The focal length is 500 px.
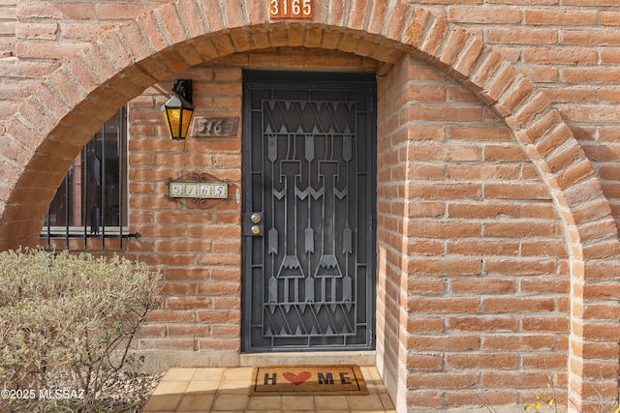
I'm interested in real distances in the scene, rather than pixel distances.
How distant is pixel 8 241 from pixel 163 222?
1.10 m

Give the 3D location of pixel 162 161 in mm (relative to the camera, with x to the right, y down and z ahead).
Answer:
(-1100, -339, 3701)

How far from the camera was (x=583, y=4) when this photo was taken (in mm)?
2779

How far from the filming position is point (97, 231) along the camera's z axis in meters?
3.82

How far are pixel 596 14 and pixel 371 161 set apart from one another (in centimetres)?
172

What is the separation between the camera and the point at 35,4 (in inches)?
107

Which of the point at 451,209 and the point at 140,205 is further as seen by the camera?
the point at 140,205

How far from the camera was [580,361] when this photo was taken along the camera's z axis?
2770 mm

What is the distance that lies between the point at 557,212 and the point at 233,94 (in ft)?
7.67

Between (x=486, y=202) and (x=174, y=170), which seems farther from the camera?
(x=174, y=170)

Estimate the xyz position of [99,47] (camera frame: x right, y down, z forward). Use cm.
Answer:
(-114, -86, 269)

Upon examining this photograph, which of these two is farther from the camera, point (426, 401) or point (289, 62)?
point (289, 62)

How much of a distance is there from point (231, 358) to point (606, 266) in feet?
8.56

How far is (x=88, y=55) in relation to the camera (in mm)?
2695

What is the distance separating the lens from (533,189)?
2.86m

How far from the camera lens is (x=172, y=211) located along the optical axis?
3.71m

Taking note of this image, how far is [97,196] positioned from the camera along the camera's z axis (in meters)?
3.90

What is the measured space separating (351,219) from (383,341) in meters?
0.96

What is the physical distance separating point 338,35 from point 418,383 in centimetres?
204

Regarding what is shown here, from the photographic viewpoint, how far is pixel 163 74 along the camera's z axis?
298 cm

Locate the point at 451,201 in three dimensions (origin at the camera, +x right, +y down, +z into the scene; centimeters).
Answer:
(81, -3, 283)
